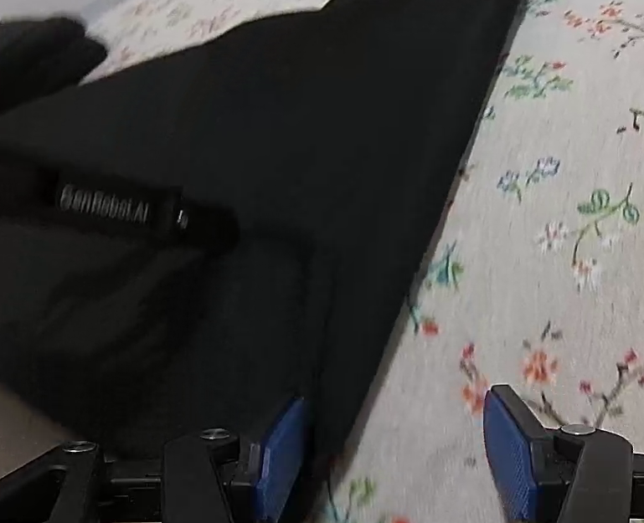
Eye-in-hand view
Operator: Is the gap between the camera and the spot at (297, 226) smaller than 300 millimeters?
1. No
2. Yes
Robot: 2. Yes
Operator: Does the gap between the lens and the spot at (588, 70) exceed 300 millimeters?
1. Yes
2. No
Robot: 2. No
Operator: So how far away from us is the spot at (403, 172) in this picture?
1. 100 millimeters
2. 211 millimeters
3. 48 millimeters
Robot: 2. 211 millimeters
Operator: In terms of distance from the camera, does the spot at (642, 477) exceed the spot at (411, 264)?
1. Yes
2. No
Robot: 2. No
